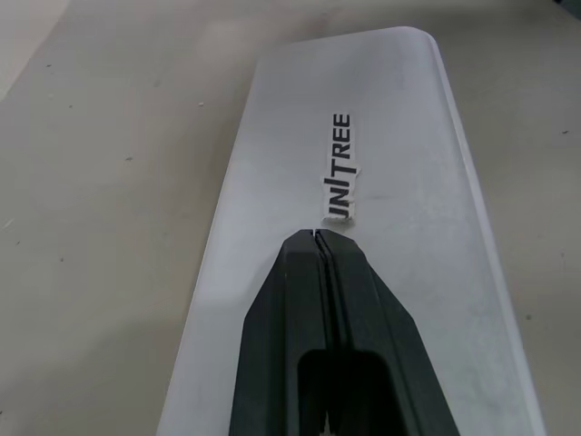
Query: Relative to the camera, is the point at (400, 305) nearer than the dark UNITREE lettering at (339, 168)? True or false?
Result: True.
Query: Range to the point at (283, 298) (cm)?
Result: 6.4 cm.
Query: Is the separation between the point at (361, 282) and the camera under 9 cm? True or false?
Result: True.
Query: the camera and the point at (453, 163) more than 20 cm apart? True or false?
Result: False.
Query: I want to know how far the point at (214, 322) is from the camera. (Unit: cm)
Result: 9.8 cm.
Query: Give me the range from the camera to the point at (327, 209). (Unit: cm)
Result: 10.8 cm.
